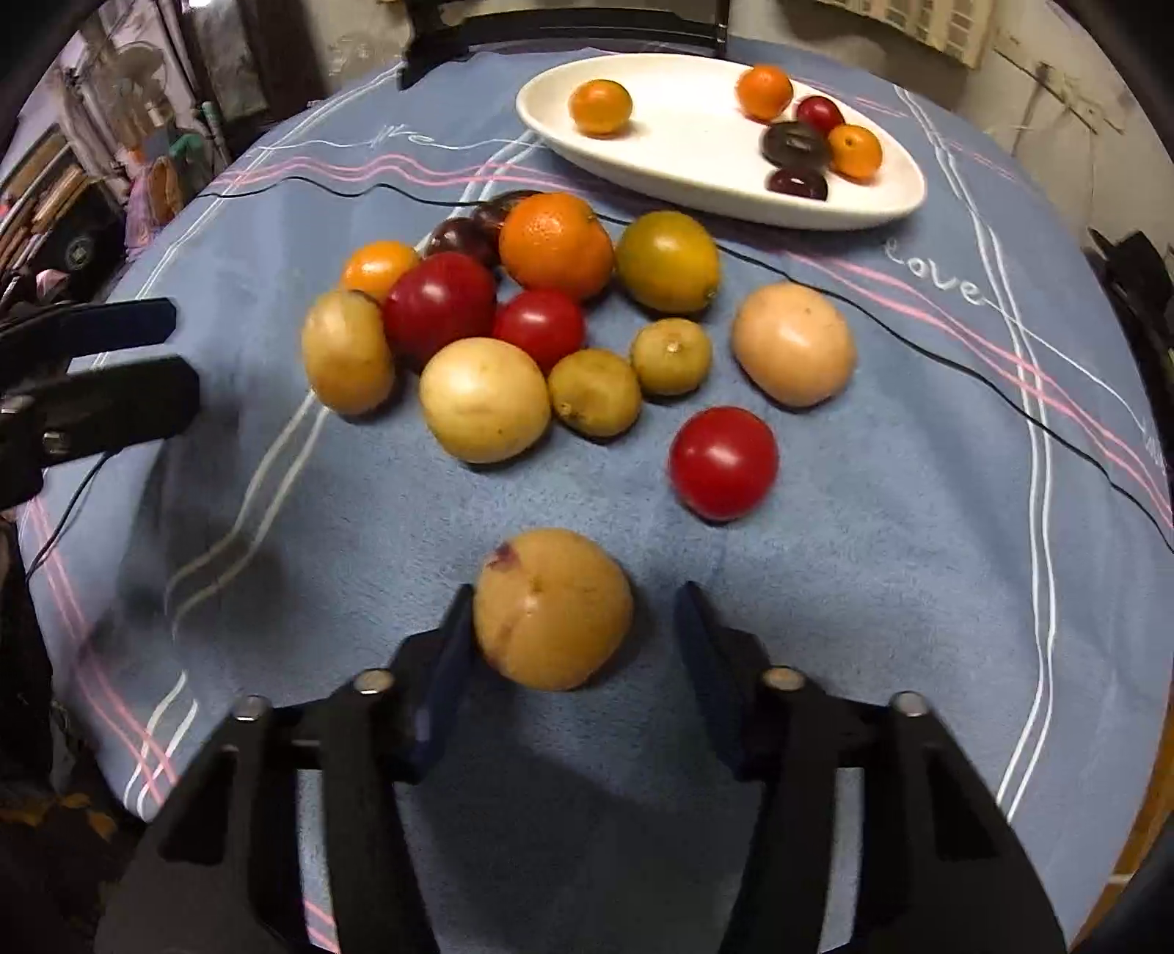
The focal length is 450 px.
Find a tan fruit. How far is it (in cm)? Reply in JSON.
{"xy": [552, 601], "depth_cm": 9.7}
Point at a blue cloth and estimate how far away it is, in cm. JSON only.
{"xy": [927, 544], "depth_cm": 11.8}
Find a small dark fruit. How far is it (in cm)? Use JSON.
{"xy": [805, 183], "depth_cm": 15.7}
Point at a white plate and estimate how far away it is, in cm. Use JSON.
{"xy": [687, 147], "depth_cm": 20.9}
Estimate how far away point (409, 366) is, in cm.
15.4
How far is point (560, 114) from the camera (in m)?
0.215
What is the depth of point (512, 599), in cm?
9.8
